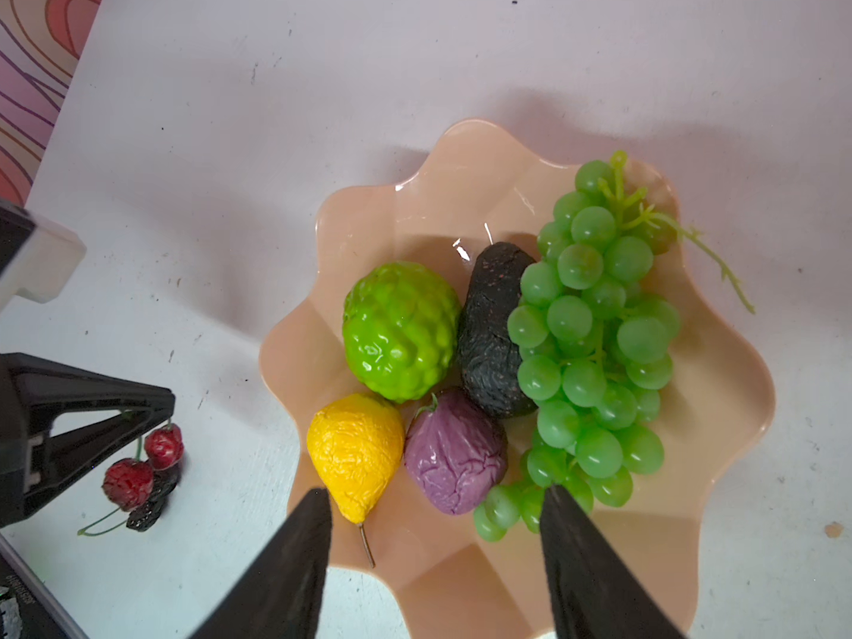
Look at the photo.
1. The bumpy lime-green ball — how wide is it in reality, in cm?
6.0 centimeters
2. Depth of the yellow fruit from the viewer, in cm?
20.7 centimeters
